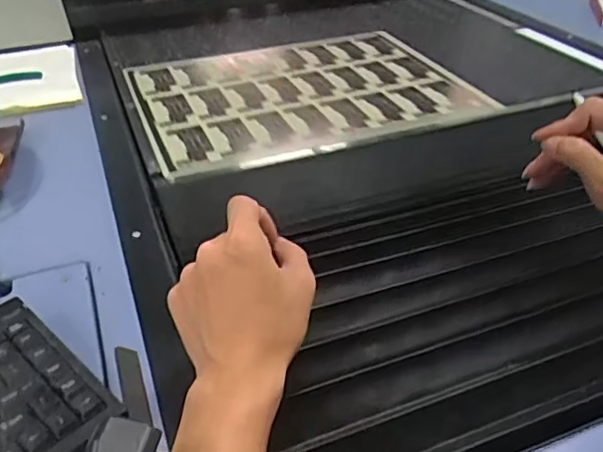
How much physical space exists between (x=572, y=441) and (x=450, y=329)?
5.07 inches

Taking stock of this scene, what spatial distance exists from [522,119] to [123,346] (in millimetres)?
552

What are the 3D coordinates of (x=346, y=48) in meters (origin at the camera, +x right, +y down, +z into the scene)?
(0.072, -0.284, 0.929)

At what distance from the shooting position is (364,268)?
50.3 cm

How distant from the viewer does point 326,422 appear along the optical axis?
399mm

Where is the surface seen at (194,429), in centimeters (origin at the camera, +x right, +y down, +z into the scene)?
(-5.7, 10.9, 31.4)

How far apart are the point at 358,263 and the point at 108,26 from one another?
77.8 centimetres

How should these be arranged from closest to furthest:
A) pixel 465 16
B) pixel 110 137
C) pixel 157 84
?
pixel 110 137
pixel 157 84
pixel 465 16

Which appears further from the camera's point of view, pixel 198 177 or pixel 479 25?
pixel 479 25

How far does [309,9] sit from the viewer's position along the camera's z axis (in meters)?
1.101

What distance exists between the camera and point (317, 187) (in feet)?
1.983

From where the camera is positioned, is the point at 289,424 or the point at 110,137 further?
the point at 110,137

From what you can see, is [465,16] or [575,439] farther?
[465,16]

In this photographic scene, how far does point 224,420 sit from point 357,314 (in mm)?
189

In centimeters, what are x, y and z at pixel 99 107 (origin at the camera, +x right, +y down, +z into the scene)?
(-26.4, -15.6, 76.9)

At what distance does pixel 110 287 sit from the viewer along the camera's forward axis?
492 millimetres

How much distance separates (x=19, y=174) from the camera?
653 mm

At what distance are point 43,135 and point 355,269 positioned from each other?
438mm

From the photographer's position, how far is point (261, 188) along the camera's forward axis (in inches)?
23.50

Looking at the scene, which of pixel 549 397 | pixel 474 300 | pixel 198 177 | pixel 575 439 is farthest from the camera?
pixel 198 177

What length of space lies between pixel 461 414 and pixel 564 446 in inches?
2.64

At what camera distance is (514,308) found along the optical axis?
47.9 cm

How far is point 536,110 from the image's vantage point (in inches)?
29.72
